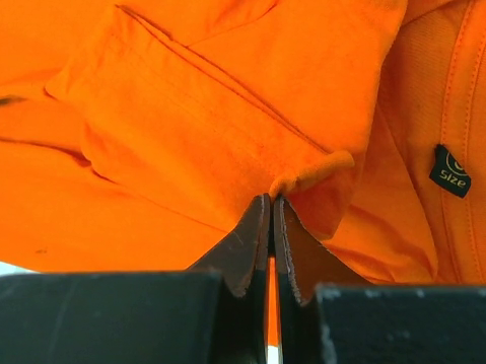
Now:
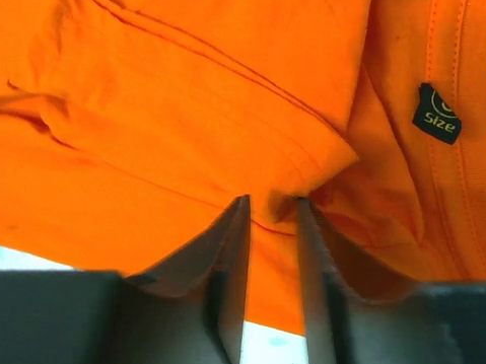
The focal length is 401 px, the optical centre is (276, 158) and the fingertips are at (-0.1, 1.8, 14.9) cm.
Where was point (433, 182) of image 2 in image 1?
[446, 228]
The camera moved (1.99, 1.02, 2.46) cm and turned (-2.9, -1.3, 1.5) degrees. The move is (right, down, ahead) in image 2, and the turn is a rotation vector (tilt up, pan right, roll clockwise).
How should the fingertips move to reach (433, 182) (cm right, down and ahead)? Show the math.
Same point in image 1: (446, 228)
Lens distortion: small
Corrected for the turn = (446, 228) rotated by (2.9, 1.3, -1.5) degrees = (457, 203)
Disparity in x = 457 - 433 = 24 px
Pixels from centre = 457 - 276 = 181 px
Depth = (focal length × move right - pixels from centre × move ahead) / disparity = (401 × 1.99 - 181 × 2.46) / 24 = (797.99 - 445.26) / 24 = 352.73 / 24 = 14.7 cm
Right of the camera = (x - centre x) × depth / focal length = (433 - 276) × 14.7 / 401 = 5.8 cm
Down from the camera = (y - centre y) × depth / focal length = (182 - 158) × 14.7 / 401 = 0.9 cm
From the fingertips = (right, down, depth) - fingertips = (5.8, 0.9, 14.7) - (-0.1, 1.8, 14.9) = (5.9, -0.9, -0.2) cm
Is that point where the fingertips would close? no
